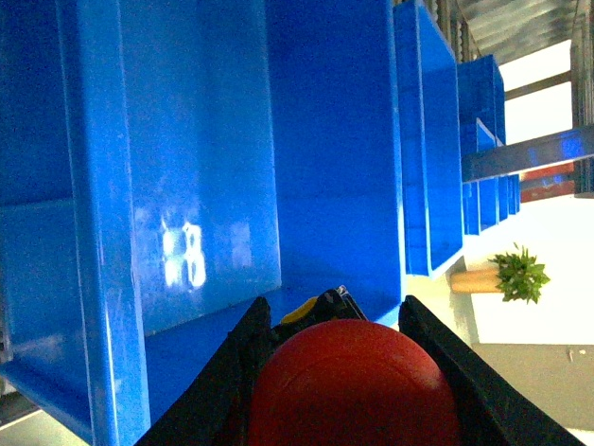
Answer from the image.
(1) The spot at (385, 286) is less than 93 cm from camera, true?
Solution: yes
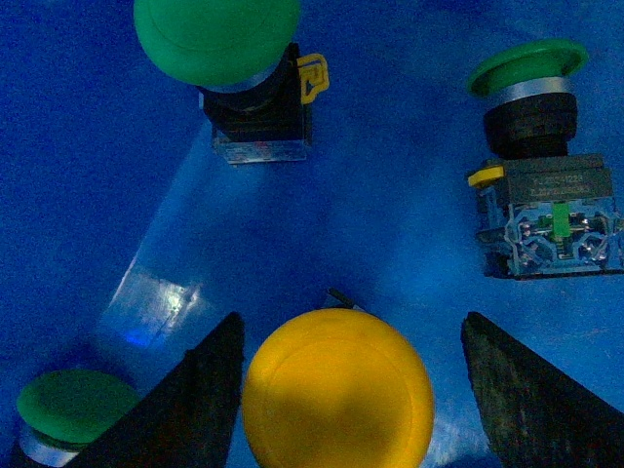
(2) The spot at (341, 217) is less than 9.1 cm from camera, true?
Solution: no
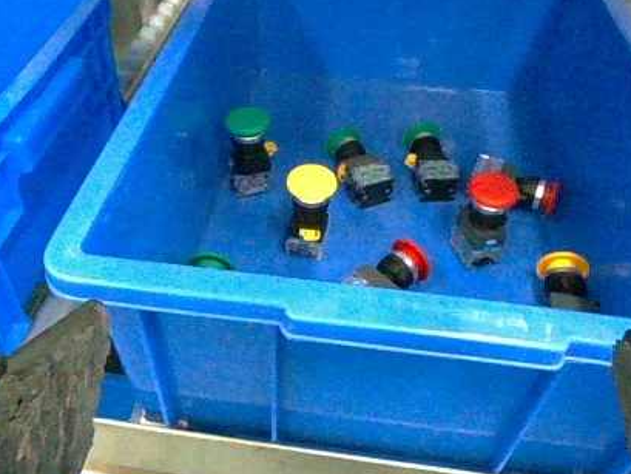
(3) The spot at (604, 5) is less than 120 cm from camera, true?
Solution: yes
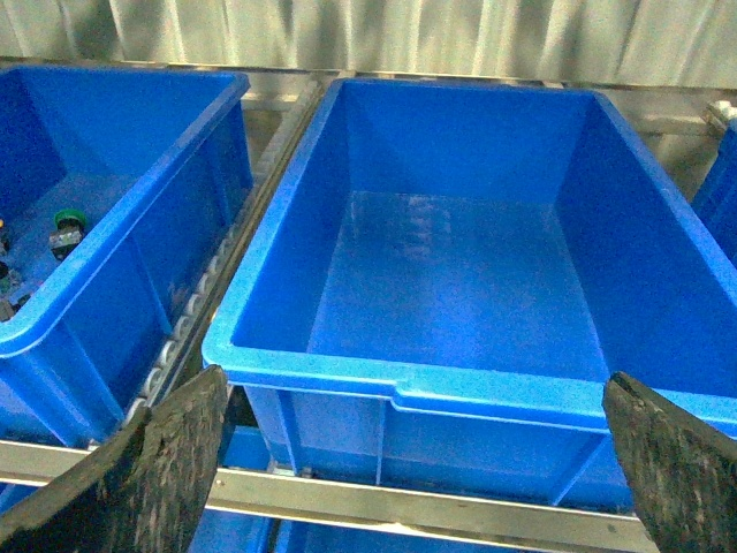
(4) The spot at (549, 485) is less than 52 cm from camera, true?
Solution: yes
